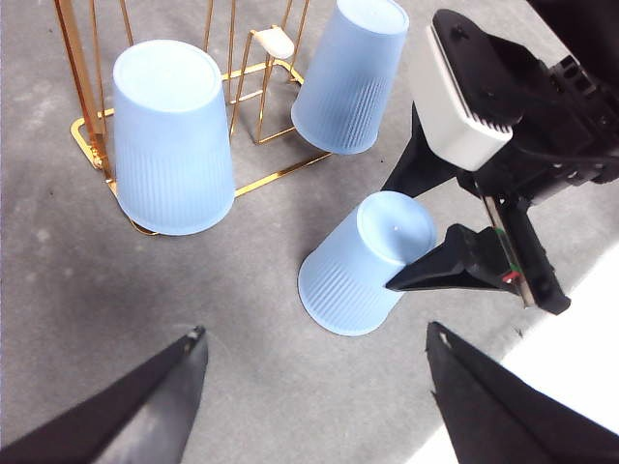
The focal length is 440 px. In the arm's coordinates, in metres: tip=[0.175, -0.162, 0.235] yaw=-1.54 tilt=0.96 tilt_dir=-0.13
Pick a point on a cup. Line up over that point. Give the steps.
Cup: pixel (388, 232)
Going straight down, the gripper lands at: (245, 449)
Error right in the image ~ 0.066 m
Error up in the image ~ 0.106 m
Image right, in the arm's axes = (cos(yaw), sin(yaw)) = (cos(-1.54), sin(-1.54)) = (0.031, -1.000)
Image up, in the arm's axes = (-sin(yaw), cos(yaw)) = (1.000, 0.031)
Move = error right * image right + error up * image up = 0.066 * (0.031, -1.000) + 0.106 * (1.000, 0.031) = (0.108, -0.063) m
Target = tip + move = (0.175, -0.162) + (0.108, -0.063) = (0.283, -0.225) m
Length of the move = sqrt(0.108**2 + (-0.063)**2) = 0.125 m
Lined up before the move (within 0.02 m)? 0.125 >= 0.02, so no
